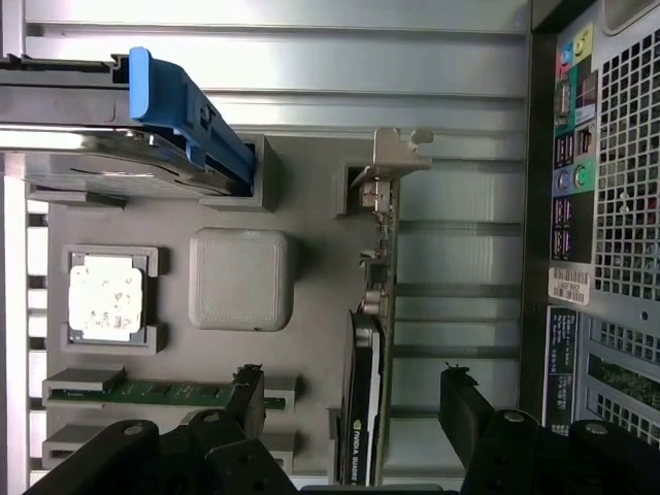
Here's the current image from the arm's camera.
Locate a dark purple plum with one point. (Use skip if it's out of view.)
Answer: skip
Can you tell how far pixel [521, 250] is from the camera in inches? Spell it out.
Answer: Ten inches
Which is closer: the gpu, pixel [20, 446]? (Use skip if it's out of view.)
Answer: The gpu
